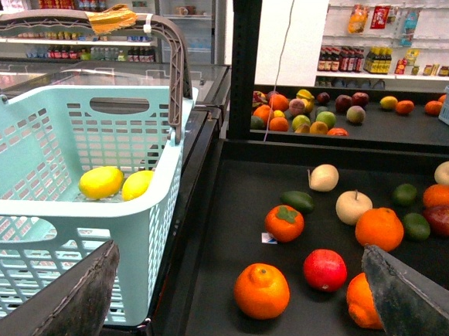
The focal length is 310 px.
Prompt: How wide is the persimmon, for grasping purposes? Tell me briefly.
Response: 8.5cm

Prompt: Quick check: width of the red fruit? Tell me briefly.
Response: 7.9cm

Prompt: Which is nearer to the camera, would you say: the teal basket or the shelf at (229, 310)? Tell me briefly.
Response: The nearer one is the teal basket.

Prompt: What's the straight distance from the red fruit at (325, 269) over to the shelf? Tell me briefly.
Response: Around 18.9cm, point to point.

